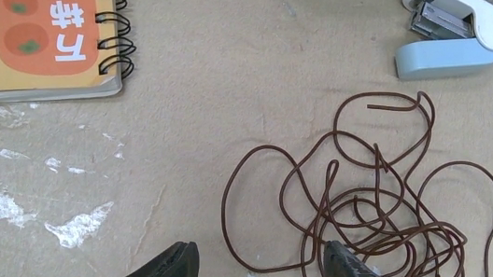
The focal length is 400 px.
Where's the white-grey stapler near column 468, row 27 relative to the claw, left or right?
Answer: right
Quick check: fingertips to the spiral notebook near column 28, row 29, along the approach axis, how far? No need to be exact.
Answer: about 9 centimetres
Estimate the distance between the camera and the white-grey stapler near column 468, row 27. No need to be exact.
Answer: about 23 centimetres
How far should the hand move laterally to line up with the spiral notebook near column 28, row 29? No need to be exact.
Answer: 11 centimetres left
